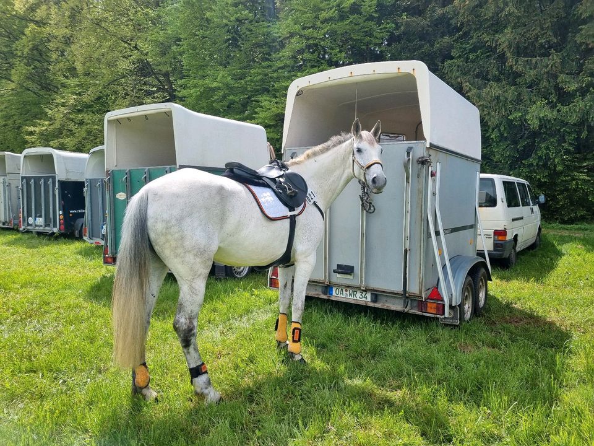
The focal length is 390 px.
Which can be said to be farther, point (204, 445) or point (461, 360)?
point (461, 360)

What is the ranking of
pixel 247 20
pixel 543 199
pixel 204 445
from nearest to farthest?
pixel 204 445, pixel 543 199, pixel 247 20

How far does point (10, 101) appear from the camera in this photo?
73.1 feet

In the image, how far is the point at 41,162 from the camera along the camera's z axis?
13.5 metres

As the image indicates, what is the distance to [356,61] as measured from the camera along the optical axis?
1723 centimetres

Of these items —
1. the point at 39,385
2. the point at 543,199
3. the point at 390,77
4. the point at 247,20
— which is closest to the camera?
the point at 39,385

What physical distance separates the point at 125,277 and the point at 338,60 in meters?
15.2

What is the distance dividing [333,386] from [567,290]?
5.27 metres

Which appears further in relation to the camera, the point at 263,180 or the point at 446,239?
the point at 446,239

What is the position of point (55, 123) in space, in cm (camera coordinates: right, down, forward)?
(-1148, -472, 1853)

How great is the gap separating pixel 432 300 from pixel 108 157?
20.6 ft

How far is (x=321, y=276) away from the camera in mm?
5055

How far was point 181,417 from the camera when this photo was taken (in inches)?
116

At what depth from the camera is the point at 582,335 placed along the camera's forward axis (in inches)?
179

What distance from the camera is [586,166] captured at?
14844 millimetres

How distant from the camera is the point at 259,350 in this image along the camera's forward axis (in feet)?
13.2

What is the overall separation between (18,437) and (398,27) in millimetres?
19480

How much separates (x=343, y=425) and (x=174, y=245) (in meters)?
1.83

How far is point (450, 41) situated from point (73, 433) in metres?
18.9

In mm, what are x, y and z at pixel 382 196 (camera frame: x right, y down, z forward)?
(1007, -309, 4582)

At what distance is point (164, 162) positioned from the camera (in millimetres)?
8531

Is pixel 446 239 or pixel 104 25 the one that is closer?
pixel 446 239

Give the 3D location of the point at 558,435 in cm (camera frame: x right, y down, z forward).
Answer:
(179, 145, 267)
